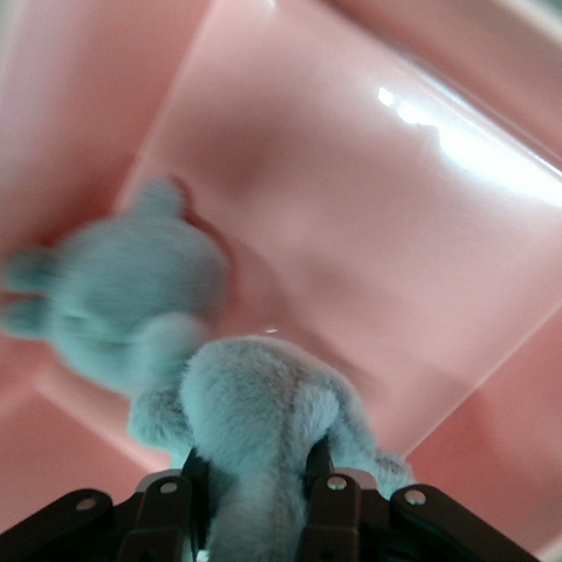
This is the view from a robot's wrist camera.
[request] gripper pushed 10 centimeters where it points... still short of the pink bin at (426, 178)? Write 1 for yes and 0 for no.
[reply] 0
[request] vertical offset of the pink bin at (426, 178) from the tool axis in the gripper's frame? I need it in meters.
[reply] 0.102 meters up
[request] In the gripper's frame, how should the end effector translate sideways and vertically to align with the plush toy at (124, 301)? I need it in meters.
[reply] 0.061 meters to the left; 0.048 meters up
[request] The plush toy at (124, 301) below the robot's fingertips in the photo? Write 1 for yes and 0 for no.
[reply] 0
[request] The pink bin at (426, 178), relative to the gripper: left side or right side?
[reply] right
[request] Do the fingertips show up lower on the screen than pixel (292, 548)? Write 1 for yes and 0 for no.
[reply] 0
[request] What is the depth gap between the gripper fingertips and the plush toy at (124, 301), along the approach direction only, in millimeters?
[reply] ~35 millimeters
